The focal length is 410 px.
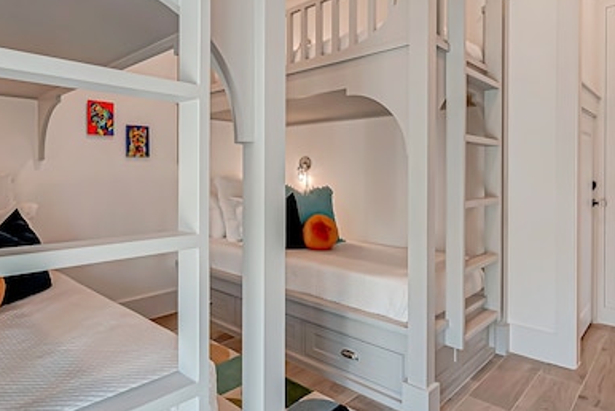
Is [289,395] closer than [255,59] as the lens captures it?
No

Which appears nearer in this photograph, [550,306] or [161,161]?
[550,306]

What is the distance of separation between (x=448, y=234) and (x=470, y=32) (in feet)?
5.51

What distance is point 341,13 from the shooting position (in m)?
3.52

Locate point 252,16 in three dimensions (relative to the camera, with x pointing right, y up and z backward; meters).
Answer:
(-0.16, 0.53, -1.08)

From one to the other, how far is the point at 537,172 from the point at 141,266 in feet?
9.15

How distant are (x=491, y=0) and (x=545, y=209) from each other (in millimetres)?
1319

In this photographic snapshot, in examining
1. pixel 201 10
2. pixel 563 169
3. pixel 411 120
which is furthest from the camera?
pixel 563 169

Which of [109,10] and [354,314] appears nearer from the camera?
[109,10]

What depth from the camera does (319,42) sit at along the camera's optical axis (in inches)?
89.4

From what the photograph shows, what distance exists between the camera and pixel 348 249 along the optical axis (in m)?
3.01

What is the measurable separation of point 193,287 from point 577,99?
101 inches

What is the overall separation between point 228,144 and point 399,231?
68.2 inches

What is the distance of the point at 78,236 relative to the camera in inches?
106

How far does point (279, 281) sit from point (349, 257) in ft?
5.09

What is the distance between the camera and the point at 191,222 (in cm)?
87

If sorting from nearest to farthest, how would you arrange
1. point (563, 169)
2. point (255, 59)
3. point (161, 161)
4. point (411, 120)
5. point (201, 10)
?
point (201, 10)
point (255, 59)
point (411, 120)
point (563, 169)
point (161, 161)

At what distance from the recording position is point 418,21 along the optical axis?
1849 mm

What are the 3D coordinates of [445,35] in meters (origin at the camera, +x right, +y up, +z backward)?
(0.66, 0.85, -2.10)

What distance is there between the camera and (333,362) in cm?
234

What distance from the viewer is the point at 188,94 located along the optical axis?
0.82m

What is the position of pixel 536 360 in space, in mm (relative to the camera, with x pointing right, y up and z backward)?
(1312, -906, -2719)

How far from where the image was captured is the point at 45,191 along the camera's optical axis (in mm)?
2511
